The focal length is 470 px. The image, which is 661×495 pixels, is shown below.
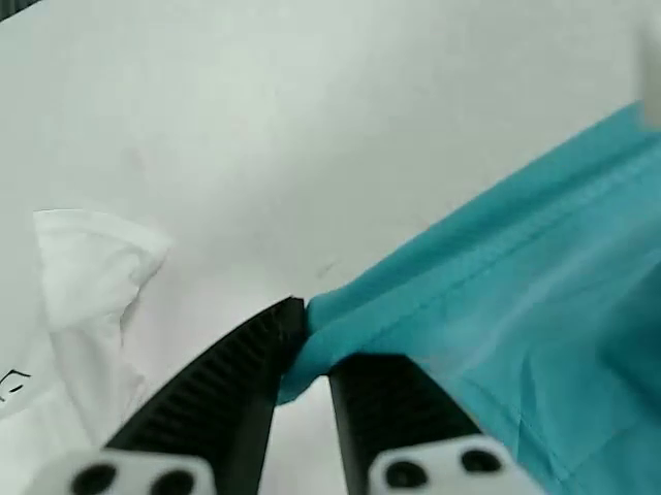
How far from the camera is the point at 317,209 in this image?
30.4 centimetres

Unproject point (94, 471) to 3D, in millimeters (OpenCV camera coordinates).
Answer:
(-37, 35, 73)

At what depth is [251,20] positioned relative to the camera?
0.34 meters

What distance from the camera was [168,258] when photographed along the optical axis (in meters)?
0.33

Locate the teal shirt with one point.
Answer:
(516,298)

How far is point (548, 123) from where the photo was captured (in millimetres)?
272

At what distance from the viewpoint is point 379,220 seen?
11.48 inches

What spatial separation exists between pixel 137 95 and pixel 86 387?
0.21m

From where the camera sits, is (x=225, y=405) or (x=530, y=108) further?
(x=530, y=108)

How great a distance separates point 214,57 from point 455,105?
0.18 m

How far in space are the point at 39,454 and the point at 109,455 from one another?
1.079ft

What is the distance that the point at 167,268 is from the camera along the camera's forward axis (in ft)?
1.08

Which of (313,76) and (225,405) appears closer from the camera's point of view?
(225,405)

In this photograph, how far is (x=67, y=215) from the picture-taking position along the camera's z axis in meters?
0.35

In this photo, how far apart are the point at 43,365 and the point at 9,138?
189 mm

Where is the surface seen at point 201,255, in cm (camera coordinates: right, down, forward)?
(-8.8, 0.5, 32.2)

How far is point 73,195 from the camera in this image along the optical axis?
358mm
